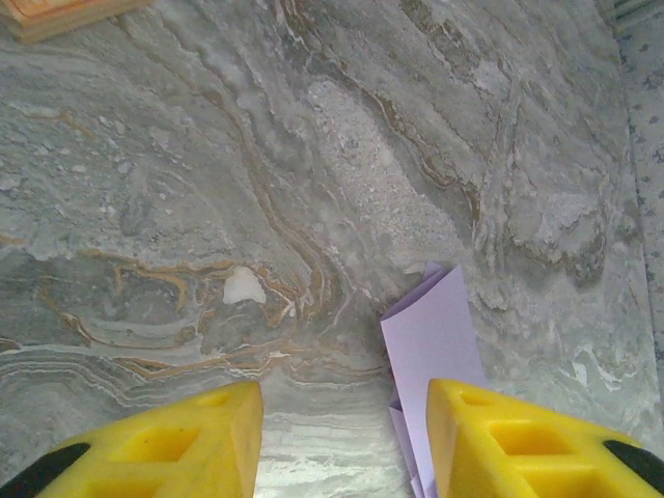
[request] Estimate how far the paper located at <435, 336> lies from point <431, 351> in the physical scene.
[reply] 1.0cm
[request] Need depth of point <455, 94> from the camera.
[A] 59.3cm
[B] 31.6cm
[C] 111.1cm
[reply] [B]
[request] Estimate the camera's range to the paper located at <435, 336>.
[A] 6.2cm
[B] 16.4cm
[C] 26.5cm
[D] 10.1cm
[reply] [C]
[request] Does point <551, 389> appear closer to the camera than point <431, 351> in this picture?
[A] No
[B] Yes
[reply] [A]
[request] How far does point <389, 143> lie from the point of view of this shot?
[A] 26.4cm
[B] 5.5cm
[C] 12.0cm
[D] 2.5cm
[reply] [A]
[request] Any idea how far point <551, 389> is from point <65, 42>?
[A] 20.9cm
[B] 41.3cm
[C] 161.0cm
[D] 81.5cm
[reply] [B]
[request] distance camera point <222, 154>
[A] 85.0cm
[B] 40.5cm
[C] 19.3cm
[D] 178.6cm
[reply] [C]
